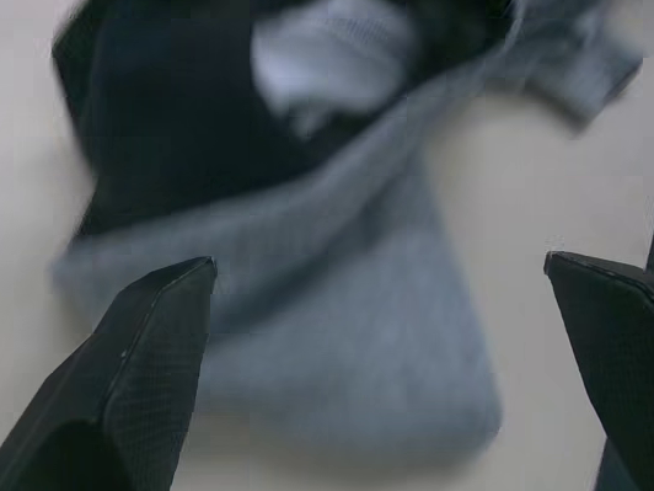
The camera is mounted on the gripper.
So how far away from us is point [430, 314] in this picture?
Answer: Approximately 19.2 cm.
Length of the straight line joining point [430, 314] and point [649, 161]?
Answer: It's about 19.9 cm.
Check which of point [649, 161] and point [186, 283] is farther from the camera.
Answer: My answer is point [649, 161].
